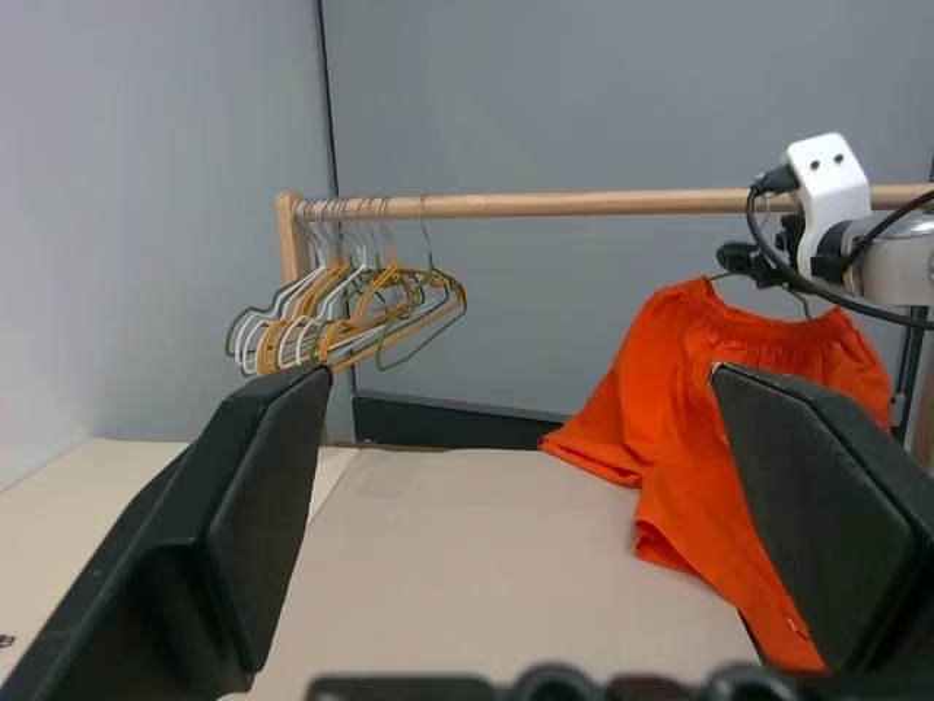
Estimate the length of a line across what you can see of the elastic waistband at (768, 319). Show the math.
True span ~ 14.8 cm
Edges: (687, 301), (843, 336)
Span in the image = sqrt((843 - 687)**2 + (336 - 301)**2) = 160 px
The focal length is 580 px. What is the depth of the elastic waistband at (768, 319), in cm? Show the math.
Distance = focal length * true span / span in the image = 580 * 14.8 / 160 = 53.6 cm
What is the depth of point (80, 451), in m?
0.76
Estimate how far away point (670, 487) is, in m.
0.56
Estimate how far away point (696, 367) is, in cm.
59.5
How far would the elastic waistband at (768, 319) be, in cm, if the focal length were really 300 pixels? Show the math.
Distance = focal length * true span / span in the image = 300 * 14.8 / 160 = 27.8 cm
